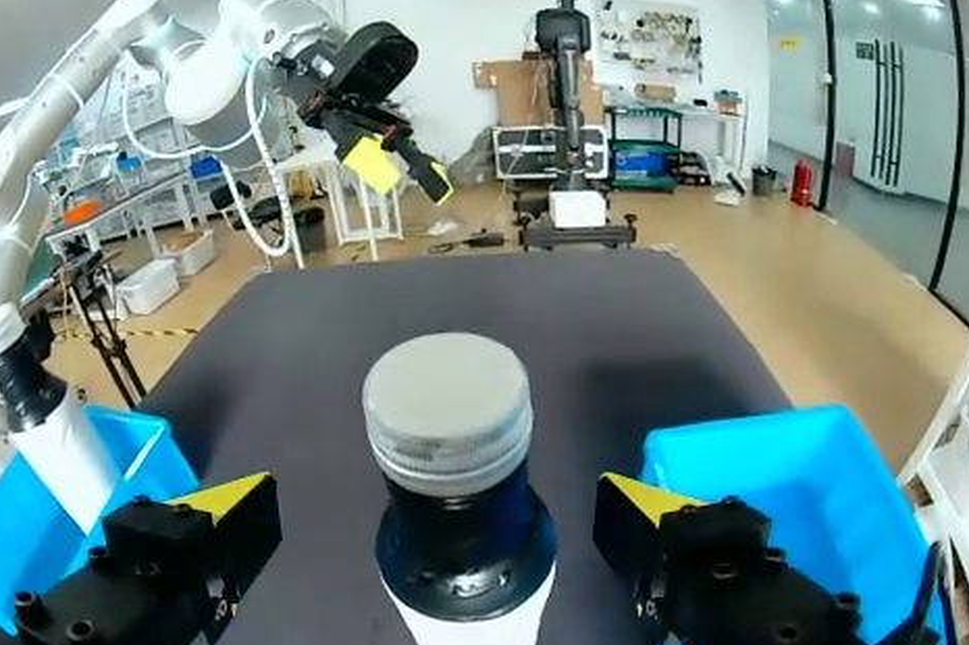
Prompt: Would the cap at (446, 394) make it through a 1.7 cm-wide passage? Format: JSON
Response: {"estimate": false}

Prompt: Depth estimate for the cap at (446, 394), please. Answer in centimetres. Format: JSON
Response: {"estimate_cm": 9.9}

